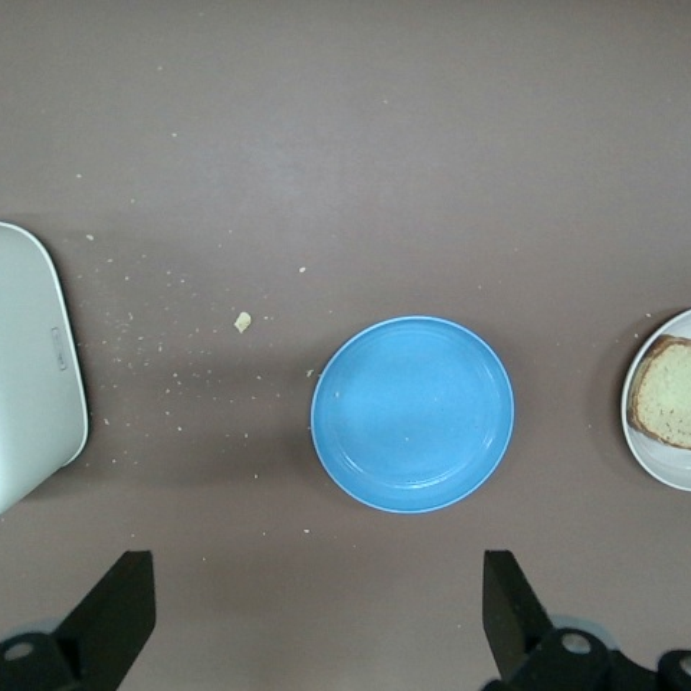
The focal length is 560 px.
sideways move needed to align with the blue plate at column 413, row 399 in cm? Reply in plain English.
Answer:
The side offset from the fingertips to the blue plate at column 413, row 399 works out to 6.7 cm right.
how far ahead along the gripper direction is the blue plate at column 413, row 399
[cm] Reply in plain English.
Answer:
The blue plate at column 413, row 399 lies ahead of the gripper tips, along the gripper axis, by 39.2 cm.
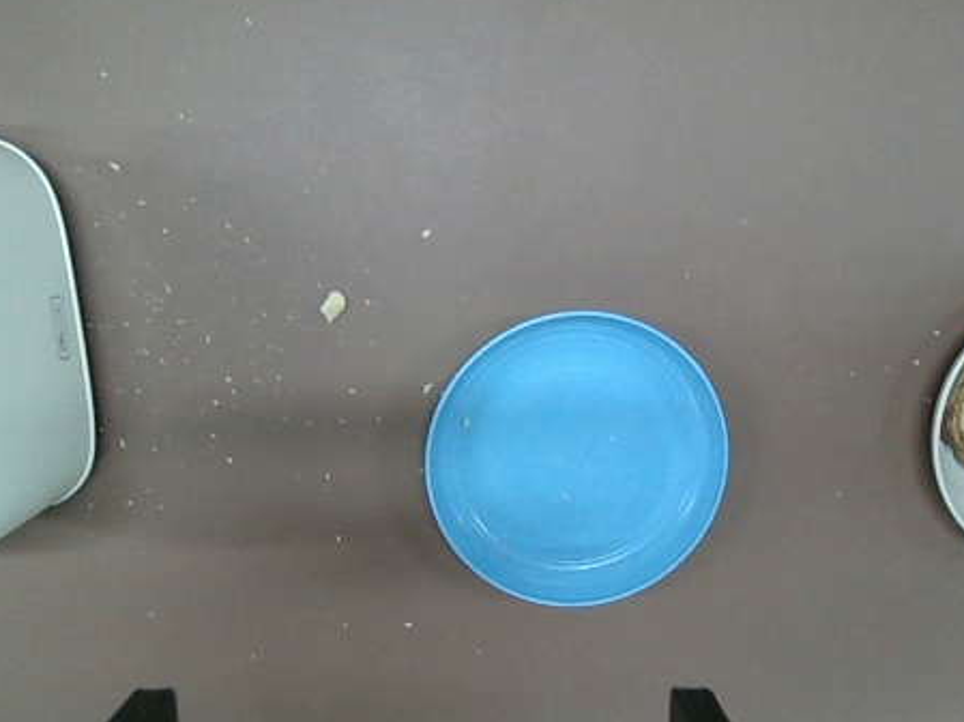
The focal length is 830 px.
sideways move needed to align with the blue plate at column 580, row 445 in cm? Reply in plain English.
Answer:
The side offset from the fingertips to the blue plate at column 580, row 445 works out to 7.8 cm right.
how far ahead along the gripper direction is the blue plate at column 580, row 445
[cm] Reply in plain English.
Answer:
The blue plate at column 580, row 445 lies ahead of the gripper tips, along the gripper axis, by 39.5 cm.
